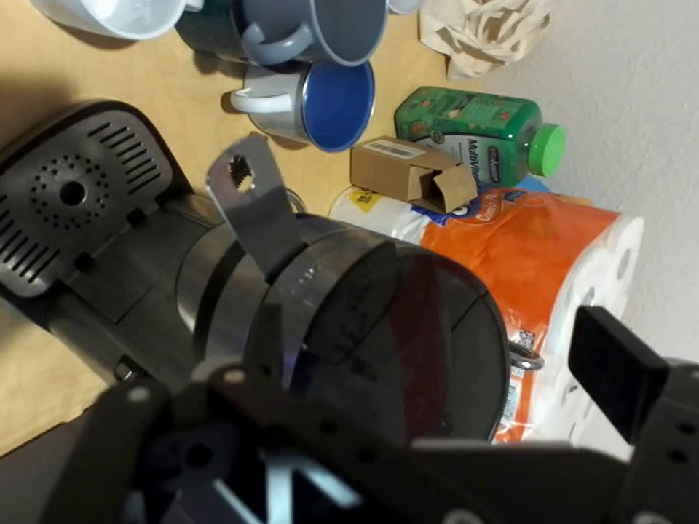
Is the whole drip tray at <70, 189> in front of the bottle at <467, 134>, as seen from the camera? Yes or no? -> Yes.
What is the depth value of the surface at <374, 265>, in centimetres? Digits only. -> 20.0
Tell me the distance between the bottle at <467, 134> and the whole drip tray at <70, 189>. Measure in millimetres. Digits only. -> 428
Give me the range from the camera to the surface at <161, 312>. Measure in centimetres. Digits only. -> 35.2
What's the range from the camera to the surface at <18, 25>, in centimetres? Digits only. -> 34.2
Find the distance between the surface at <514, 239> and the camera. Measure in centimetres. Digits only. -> 54.7
